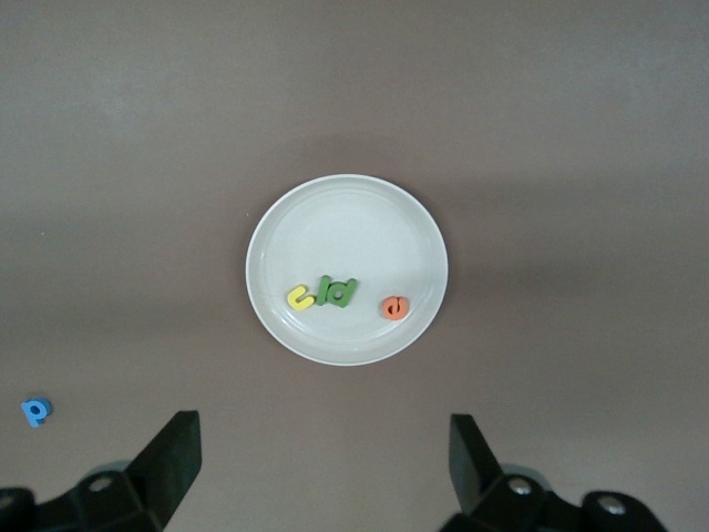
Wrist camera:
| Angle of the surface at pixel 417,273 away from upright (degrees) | 66 |
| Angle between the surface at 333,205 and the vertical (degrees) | 76 |
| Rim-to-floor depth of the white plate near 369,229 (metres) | 0.023 |
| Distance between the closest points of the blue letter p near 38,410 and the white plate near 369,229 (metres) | 0.277 |
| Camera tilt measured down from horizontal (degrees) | 73 |
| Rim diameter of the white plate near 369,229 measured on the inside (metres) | 0.189 |
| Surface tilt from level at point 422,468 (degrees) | 0 |
